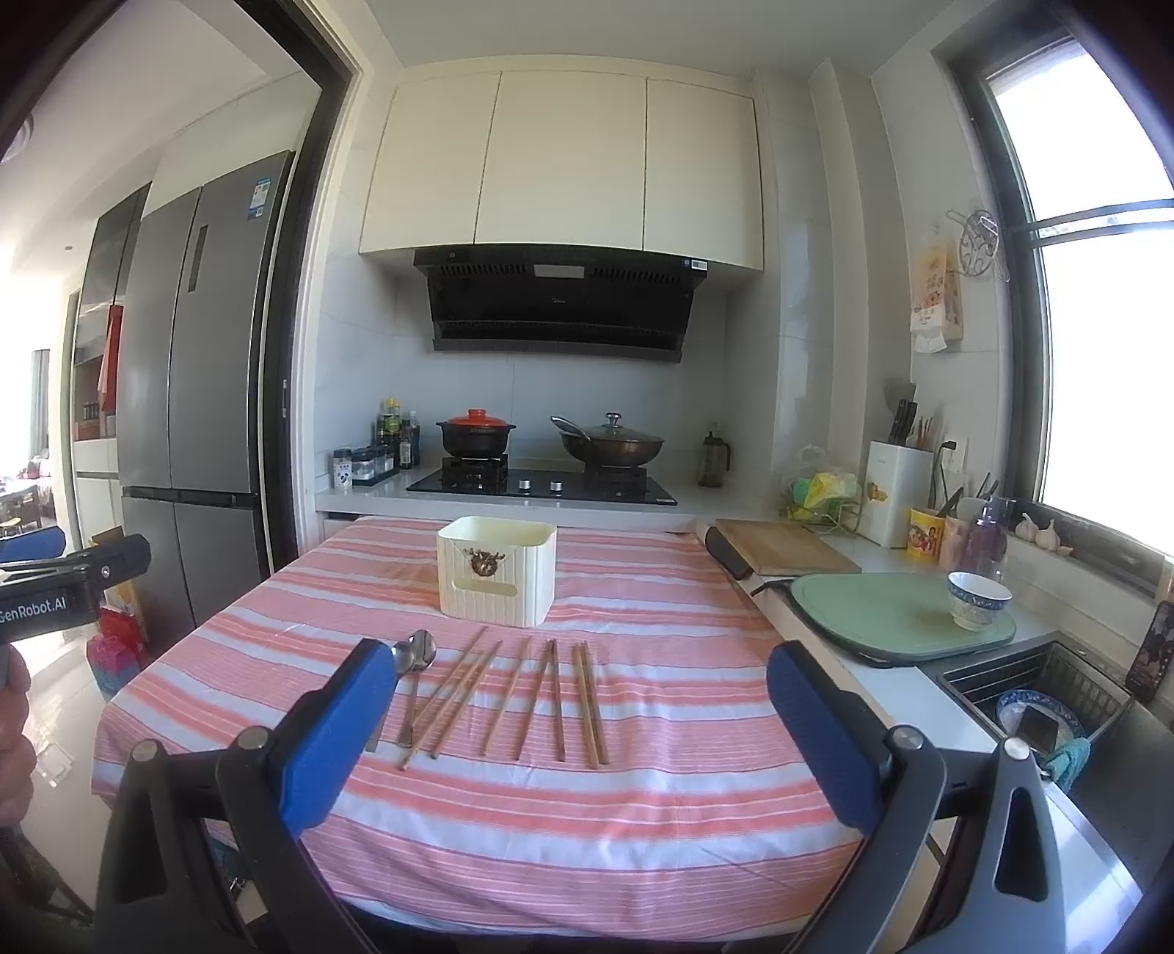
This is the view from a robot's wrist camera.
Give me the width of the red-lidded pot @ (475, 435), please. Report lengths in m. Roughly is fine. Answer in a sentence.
The real width of the red-lidded pot @ (475, 435) is roughly 0.21 m.
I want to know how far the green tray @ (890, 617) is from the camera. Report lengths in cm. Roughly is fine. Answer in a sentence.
Relative to the camera, the green tray @ (890, 617) sits at a depth of 51 cm.
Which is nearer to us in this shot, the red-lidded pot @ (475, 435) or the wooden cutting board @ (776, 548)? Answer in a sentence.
When the red-lidded pot @ (475, 435) and the wooden cutting board @ (776, 548) are compared by distance to the camera, the closer is the wooden cutting board.
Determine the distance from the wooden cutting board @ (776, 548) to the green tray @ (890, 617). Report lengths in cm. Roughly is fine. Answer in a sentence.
Taking depth into account, the wooden cutting board @ (776, 548) and the green tray @ (890, 617) are 31 cm apart.
